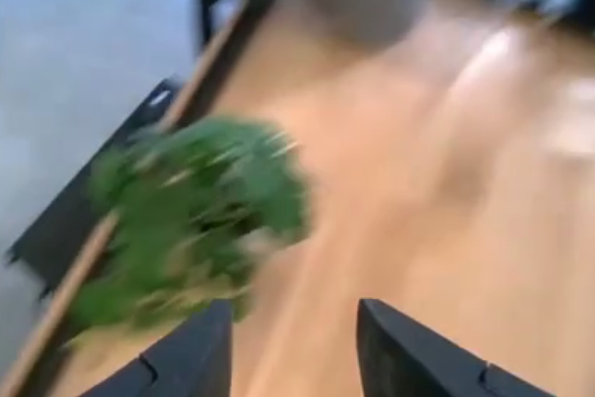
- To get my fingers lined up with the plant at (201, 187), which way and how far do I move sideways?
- Compared with the fingertips, the plant at (201, 187) sits off to the side by 4.0 centimetres left.
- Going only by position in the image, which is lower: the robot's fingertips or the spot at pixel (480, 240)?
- The robot's fingertips are lower in the image.
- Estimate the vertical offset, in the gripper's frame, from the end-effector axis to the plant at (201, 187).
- In gripper coordinates, the vertical correction needed to align with the plant at (201, 187) is 3.2 centimetres down.
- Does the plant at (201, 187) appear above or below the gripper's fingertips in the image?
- In the image, the plant at (201, 187) is above the gripper's fingertips.
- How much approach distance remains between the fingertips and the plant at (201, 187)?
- Along the tool axis, the plant at (201, 187) sits beyond the tool tip by 24.4 centimetres.
